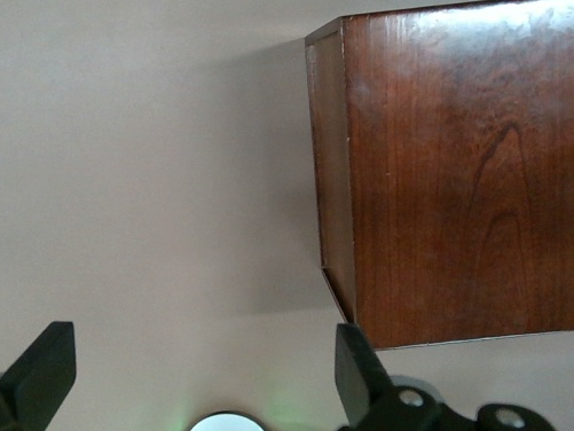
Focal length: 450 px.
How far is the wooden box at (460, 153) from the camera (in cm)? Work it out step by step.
True size ≈ 33.7 cm
Edge pixels: (449, 6), (475, 337)
Size in pixels = sqrt((475 - 449)^2 + (337 - 6)^2) = 332 px
Distance from the camera = focal length * true size / size in pixels = 450 * 33.7 / 332 = 45.7 cm
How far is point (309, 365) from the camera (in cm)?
71.5
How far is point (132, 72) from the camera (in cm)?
61.8
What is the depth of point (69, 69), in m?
0.62
